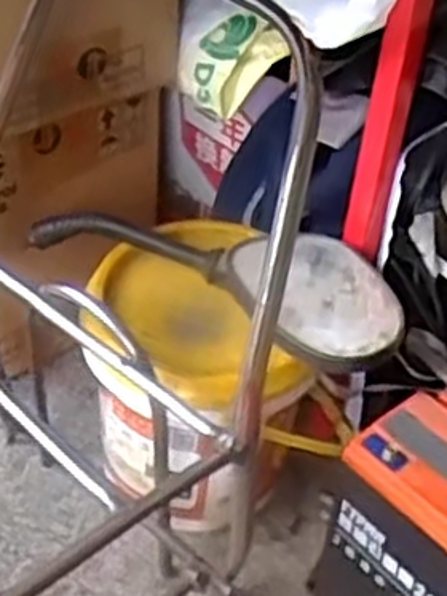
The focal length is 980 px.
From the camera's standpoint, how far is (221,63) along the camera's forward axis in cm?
73.6

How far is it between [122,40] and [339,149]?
17.7cm

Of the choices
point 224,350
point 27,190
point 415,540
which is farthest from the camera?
point 27,190

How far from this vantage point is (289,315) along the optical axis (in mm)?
664

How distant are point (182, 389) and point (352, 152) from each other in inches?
8.01

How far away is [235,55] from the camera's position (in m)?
0.736

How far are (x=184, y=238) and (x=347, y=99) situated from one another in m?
0.170

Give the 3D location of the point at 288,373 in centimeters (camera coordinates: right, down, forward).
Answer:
(4.3, 4.8, 66.2)

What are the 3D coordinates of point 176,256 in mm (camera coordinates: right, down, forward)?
(-35, -31, 731)

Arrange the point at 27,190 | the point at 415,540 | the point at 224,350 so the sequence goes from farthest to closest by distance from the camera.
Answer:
1. the point at 27,190
2. the point at 224,350
3. the point at 415,540

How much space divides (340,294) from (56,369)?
0.971 ft

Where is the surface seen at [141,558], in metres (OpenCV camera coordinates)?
(-0.060, 0.186, 0.747)

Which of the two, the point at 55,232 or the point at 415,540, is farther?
the point at 55,232

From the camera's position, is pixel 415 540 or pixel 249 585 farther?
pixel 249 585

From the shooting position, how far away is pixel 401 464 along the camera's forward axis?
2.020 feet

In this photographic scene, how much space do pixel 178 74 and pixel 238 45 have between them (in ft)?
0.179

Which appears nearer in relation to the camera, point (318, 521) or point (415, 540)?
point (415, 540)

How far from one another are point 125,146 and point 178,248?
12.6 cm

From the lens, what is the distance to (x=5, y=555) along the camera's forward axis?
2.435 feet

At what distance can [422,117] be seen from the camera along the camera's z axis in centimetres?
67.5

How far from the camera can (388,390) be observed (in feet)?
2.393

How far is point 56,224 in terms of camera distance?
0.750 meters

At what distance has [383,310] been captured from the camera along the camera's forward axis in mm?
656
